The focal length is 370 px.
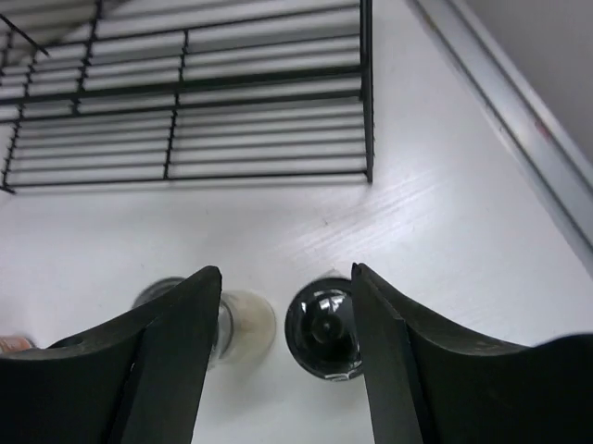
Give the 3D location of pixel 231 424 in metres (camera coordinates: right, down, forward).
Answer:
(-0.059, 0.176, 0.319)

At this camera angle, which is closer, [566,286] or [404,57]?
[566,286]

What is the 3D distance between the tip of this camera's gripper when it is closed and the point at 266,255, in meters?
0.206

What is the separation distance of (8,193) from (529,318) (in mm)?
566

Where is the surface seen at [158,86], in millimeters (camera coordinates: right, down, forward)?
(-162, -161, 422)

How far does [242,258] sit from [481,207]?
22.6 cm

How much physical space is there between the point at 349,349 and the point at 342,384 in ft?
0.386

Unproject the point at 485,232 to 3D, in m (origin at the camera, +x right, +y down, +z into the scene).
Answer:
(0.165, 0.007, 0.320)

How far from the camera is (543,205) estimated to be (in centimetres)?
31.9

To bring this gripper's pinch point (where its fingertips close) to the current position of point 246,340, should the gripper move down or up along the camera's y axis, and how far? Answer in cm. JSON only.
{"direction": "down", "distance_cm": 6.9}

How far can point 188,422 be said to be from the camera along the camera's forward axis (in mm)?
105

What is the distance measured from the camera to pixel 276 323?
1.096ft

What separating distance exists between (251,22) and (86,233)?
1.009 ft

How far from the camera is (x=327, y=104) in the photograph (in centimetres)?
38.2

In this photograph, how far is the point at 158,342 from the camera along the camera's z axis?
8.3cm

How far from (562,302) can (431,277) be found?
10.4 centimetres

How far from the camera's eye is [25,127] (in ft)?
1.493

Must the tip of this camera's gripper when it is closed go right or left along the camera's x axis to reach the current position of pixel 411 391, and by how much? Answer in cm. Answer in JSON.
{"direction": "right", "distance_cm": 2.7}

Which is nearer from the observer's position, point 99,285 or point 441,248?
point 441,248

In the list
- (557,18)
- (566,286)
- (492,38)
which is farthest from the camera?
(492,38)

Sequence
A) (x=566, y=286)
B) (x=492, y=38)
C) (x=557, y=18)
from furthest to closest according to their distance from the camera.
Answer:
(x=492, y=38) > (x=557, y=18) > (x=566, y=286)

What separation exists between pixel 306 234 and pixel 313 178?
57 mm

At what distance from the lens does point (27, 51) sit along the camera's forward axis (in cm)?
49.4

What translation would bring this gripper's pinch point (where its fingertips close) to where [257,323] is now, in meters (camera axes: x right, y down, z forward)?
(-0.028, 0.060, 0.145)

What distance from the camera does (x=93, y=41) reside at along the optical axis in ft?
1.522

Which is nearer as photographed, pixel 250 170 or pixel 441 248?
pixel 441 248

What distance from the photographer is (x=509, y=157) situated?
0.335m
